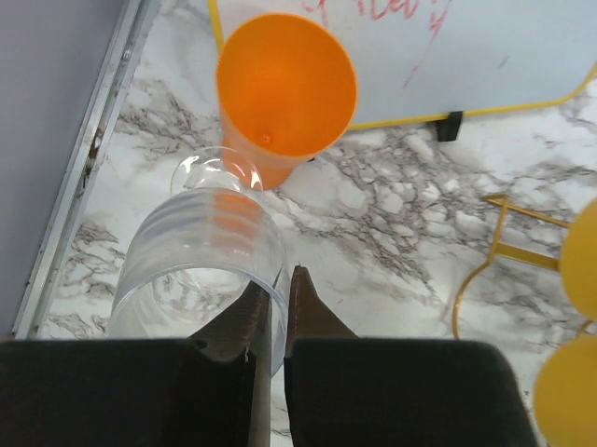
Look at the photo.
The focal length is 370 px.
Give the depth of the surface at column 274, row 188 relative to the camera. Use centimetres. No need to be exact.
The surface at column 274, row 188 sits about 37 cm away.
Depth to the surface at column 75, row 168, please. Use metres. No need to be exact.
I'd estimate 0.38 m.
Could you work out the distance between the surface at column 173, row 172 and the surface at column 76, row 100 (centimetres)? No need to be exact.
My estimate is 12 cm.
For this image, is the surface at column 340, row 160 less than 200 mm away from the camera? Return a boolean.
false
